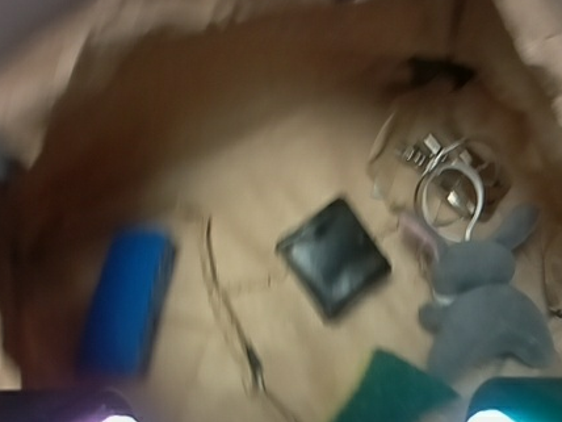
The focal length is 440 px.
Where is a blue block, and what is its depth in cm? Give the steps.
Position in the image: (128, 299)
Edges: (107, 379), (146, 227)
Size in the image = √((146 − 107)² + (379 − 227)²) = 157 px
True size ≈ 7.6 cm
Depth = focal length × true size ÷ size in the image = 440 × 7.6 ÷ 157 = 21.3 cm
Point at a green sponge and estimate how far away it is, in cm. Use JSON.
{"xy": [388, 404], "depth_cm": 19.8}
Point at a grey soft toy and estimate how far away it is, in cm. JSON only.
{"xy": [489, 304], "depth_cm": 19.2}
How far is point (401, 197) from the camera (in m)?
0.24
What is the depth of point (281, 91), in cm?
23.8
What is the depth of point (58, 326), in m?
0.22
